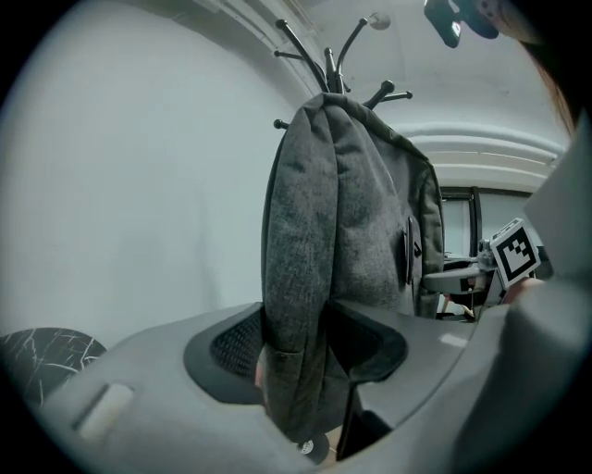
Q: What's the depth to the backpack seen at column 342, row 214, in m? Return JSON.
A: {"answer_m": 0.106}
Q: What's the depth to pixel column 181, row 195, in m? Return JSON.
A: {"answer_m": 0.505}
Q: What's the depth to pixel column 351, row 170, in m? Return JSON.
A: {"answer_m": 0.109}
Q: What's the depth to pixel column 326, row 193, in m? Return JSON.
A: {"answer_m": 0.100}
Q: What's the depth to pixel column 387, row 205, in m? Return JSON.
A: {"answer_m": 0.123}
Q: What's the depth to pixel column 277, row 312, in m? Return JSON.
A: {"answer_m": 0.082}
